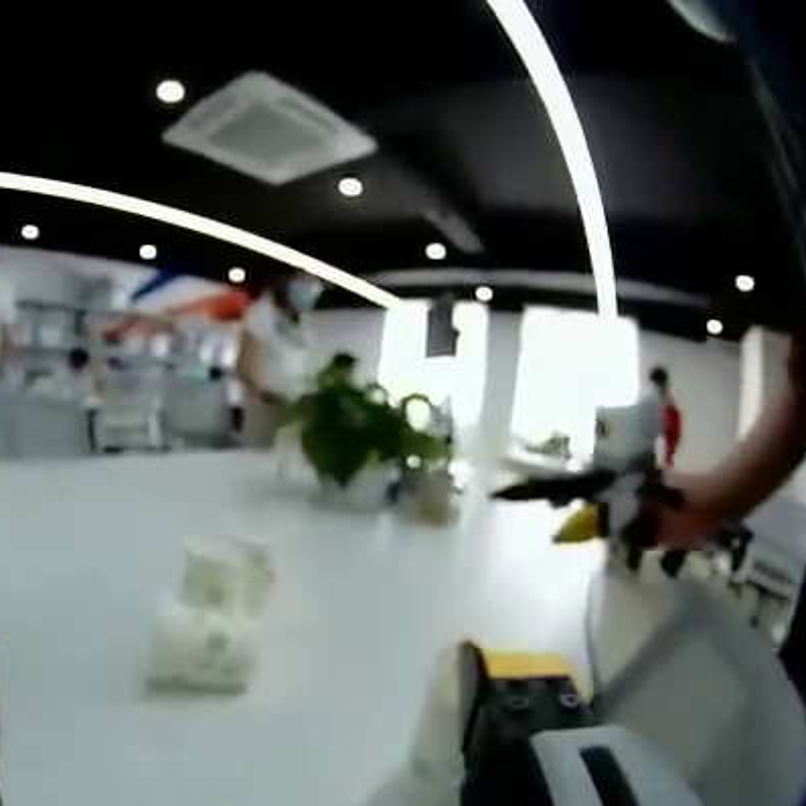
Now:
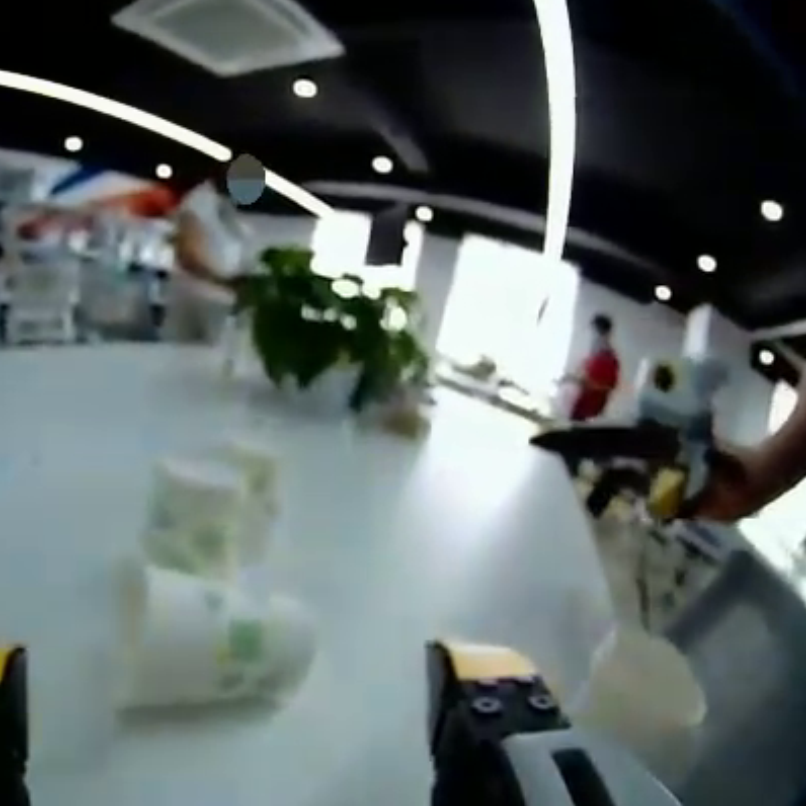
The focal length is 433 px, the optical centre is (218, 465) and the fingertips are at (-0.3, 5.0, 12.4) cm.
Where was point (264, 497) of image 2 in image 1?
[264, 569]
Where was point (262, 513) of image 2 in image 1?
[263, 581]
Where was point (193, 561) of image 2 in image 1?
[206, 619]
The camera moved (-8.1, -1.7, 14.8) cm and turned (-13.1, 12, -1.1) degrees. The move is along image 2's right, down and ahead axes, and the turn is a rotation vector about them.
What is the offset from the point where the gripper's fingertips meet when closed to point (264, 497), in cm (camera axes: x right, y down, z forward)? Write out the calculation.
Same point in image 1: (264, 569)
Lens distortion: small
Without the rotation = (264, 569) rotated by (13.1, -12, 1.1) degrees = (172, 468)
Disparity in x = 172 - 264 = -92 px
Pixels from centre = 172 - 218 = -46 px
Depth = (focal length · move right - pixels from centre · move ahead) / disparity = (433 · (-8.1) - (-46) · 14.8) / (-92) = (-3507.3 - (-680.8)) / (-92) = -2826.5 / (-92) = 30.7 cm
Right of the camera = (x - centre x) · depth / focal length = (264 - 218) · 30.7 / 433 = 3.3 cm
Down from the camera = (y - centre y) · depth / focal length = (497 - 465) · 30.7 / 433 = 2.3 cm
From the fingertips = (right, down, depth) - fingertips = (3.3, 2.3, 30.7) - (-0.3, 5.0, 12.4) = (3.6, -2.7, 18.3) cm
Would the fingertips close on that exact spot? no
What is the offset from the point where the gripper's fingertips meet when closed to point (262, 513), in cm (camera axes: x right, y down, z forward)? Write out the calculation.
Same point in image 1: (263, 581)
Lens distortion: small
Without the rotation = (263, 581) rotated by (13.1, -12, 1.1) degrees = (170, 479)
Disparity in x = 170 - 262 = -92 px
Pixels from centre = 170 - 218 = -48 px
Depth = (focal length · move right - pixels from centre · move ahead) / disparity = (433 · (-8.1) - (-48) · 14.8) / (-92) = (-3507.3 - (-710.4)) / (-92) = -2796.9 / (-92) = 30.4 cm
Right of the camera = (x - centre x) · depth / focal length = (262 - 218) · 30.4 / 433 = 3.1 cm
Down from the camera = (y - centre y) · depth / focal length = (513 - 465) · 30.4 / 433 = 3.4 cm
From the fingertips = (right, down, depth) - fingertips = (3.1, 3.4, 30.4) - (-0.3, 5.0, 12.4) = (3.4, -1.6, 18.0) cm
Would the fingertips close on that exact spot? no
